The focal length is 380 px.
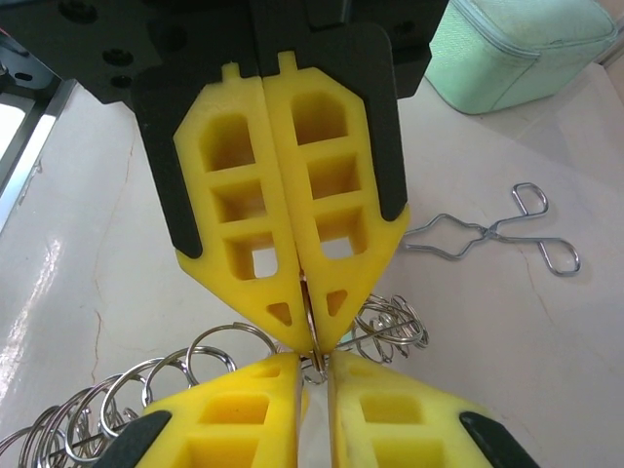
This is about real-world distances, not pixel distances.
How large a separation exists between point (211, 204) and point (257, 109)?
22 mm

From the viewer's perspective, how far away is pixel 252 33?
0.077 m

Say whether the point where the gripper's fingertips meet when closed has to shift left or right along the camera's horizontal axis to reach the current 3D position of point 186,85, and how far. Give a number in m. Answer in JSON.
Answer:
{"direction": "left", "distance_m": 0.026}

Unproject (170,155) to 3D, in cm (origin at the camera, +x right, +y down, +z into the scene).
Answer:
(-2.9, -1.6, 7.9)

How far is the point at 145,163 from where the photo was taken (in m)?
0.280

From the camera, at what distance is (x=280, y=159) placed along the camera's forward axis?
8.0cm

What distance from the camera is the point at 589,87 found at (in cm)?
58.5

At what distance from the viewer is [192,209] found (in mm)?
81

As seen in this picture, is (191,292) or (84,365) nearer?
(84,365)

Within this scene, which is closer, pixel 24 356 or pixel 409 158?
pixel 24 356

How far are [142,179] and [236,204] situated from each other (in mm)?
214

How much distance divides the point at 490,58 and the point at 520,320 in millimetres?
256

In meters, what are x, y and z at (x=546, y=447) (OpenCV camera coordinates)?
(0.173, 0.156, 0.278)

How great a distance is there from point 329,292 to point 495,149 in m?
0.413

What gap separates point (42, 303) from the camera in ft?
0.714

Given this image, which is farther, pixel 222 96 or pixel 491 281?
pixel 491 281

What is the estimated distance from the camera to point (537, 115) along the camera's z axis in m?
0.493

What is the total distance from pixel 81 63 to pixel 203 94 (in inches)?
1.41

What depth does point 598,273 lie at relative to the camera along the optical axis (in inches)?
15.20

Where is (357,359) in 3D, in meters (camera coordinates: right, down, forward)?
(0.011, 0.028, 0.085)

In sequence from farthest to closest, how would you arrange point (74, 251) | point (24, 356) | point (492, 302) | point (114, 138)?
point (492, 302), point (114, 138), point (74, 251), point (24, 356)

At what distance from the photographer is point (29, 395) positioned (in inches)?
7.75

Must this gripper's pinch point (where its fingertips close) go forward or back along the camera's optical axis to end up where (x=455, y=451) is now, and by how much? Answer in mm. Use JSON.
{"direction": "back", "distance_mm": 39}

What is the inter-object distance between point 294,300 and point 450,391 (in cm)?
23.7

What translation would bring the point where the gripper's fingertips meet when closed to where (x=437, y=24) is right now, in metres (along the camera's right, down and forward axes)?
(0.034, -0.092, 0.012)

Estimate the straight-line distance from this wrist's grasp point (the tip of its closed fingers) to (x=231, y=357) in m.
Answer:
0.157

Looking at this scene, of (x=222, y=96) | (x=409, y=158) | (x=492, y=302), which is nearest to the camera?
(x=222, y=96)
